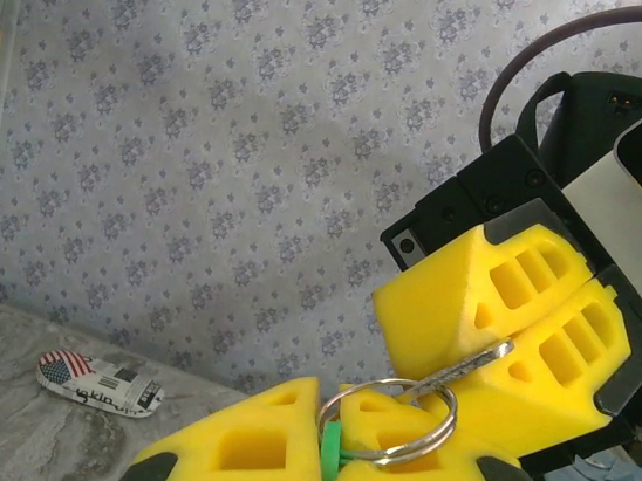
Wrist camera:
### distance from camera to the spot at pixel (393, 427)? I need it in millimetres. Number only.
72

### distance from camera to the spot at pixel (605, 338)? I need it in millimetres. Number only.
115

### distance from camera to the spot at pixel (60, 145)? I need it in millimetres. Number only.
734

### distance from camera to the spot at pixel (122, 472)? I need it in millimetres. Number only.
511

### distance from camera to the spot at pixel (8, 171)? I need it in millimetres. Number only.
750

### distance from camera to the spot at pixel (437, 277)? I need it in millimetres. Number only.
107

